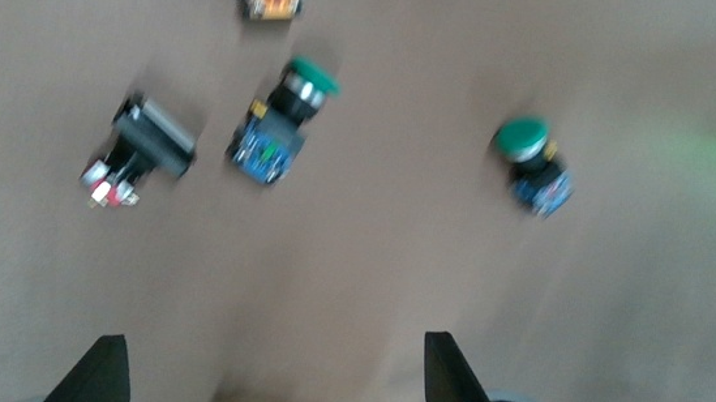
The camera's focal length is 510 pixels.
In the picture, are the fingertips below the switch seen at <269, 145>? Yes
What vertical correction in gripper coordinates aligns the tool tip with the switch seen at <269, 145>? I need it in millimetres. Up: 50 mm
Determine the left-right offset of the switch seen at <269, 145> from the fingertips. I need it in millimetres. Left: 13 mm
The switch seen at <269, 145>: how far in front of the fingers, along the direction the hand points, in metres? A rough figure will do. 0.16 m
